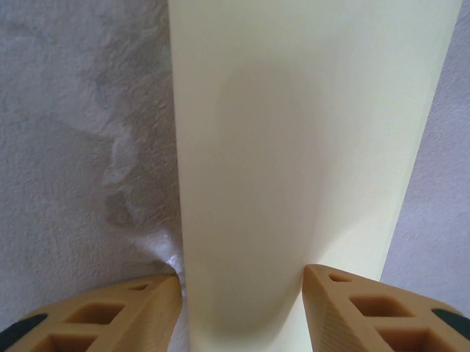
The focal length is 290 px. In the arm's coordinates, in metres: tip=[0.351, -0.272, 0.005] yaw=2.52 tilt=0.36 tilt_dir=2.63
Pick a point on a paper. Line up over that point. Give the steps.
Paper: pixel (294, 147)
Going straight down, the gripper lands at: (232, 274)
Offset right in the picture ≈ 0.019 m
Offset up in the picture ≈ 0.043 m
Picture right, in the arm's axes = (cos(yaw), sin(yaw)) = (cos(2.52), sin(2.52)) = (-0.813, 0.582)
Picture up, in the arm's axes = (-sin(yaw), cos(yaw)) = (-0.582, -0.813)
Move = offset right × picture right + offset up × picture up = 0.019 × (-0.813, 0.582) + 0.043 × (-0.582, -0.813) = (-0.040, -0.024) m
New position = tip + move = (0.351, -0.272) + (-0.040, -0.024) = (0.311, -0.296) m
Distance to move = √((-0.040)² + (-0.024)²) = 0.047 m
Lined up before the move (within 0.02 m)? 0.047 ≥ 0.02, so no
